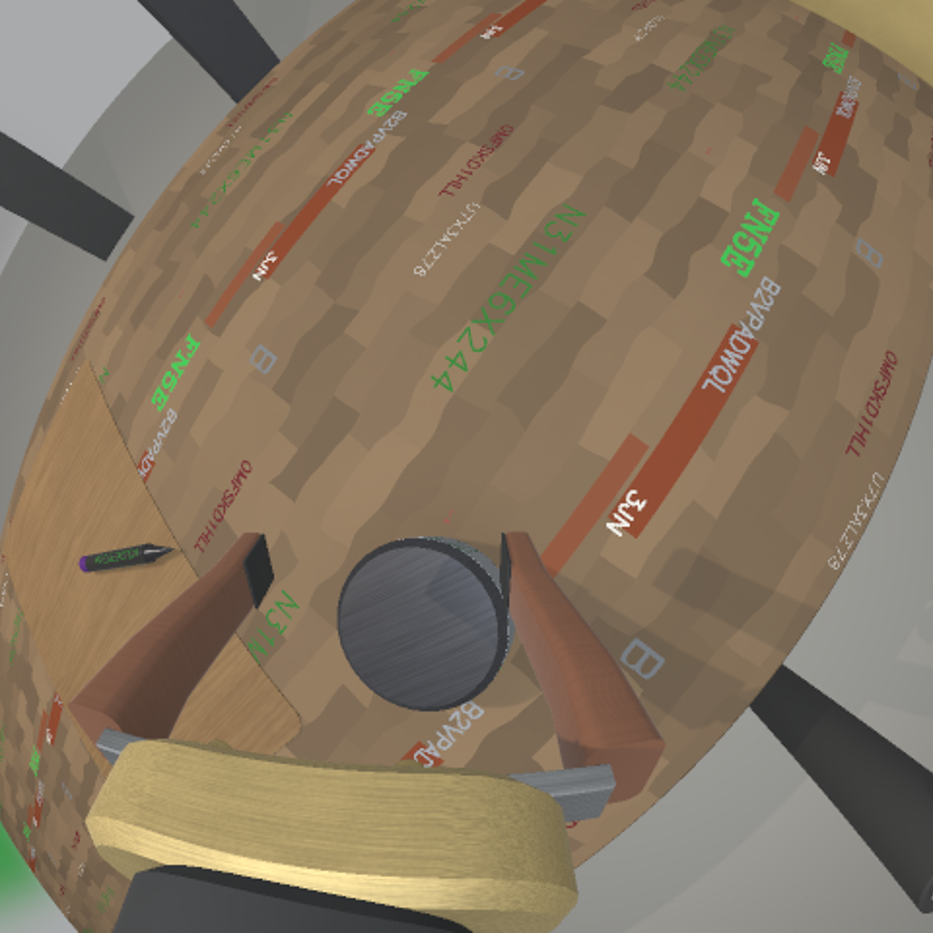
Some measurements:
[INFO] lateral and vertical TCP move to the can seen at (424, 622): right by 0.5 inches, then down by 2.0 inches
[INFO] lateral and vertical TCP move to the marker seen at (123, 556): left by 8.7 inches, then down by 3.1 inches
[INFO] lateral and vertical TCP move to the spot at (72, 560): left by 12.8 inches, then down by 4.4 inches
[INFO] lateral and vertical TCP move to the spot at (792, 327): right by 8.4 inches, then up by 3.4 inches
[INFO] lateral and vertical TCP move to the spot at (677, 387): right by 5.6 inches, then up by 1.9 inches
[INFO] the marker seen at (123, 556) forward separation from the fingertips along the approach axis: 4.2 inches
